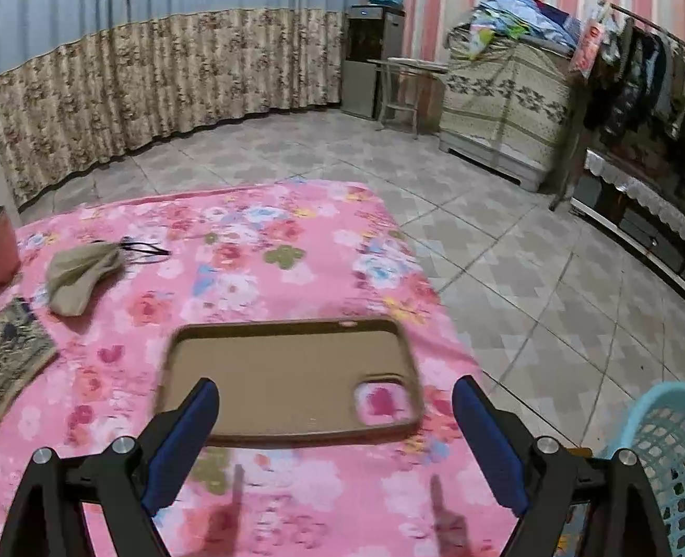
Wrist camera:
depth reading for point (436, 123): 7.2 feet
dist point (470, 154) to point (354, 515): 6.8 feet
point (283, 151) depth: 5.7 feet
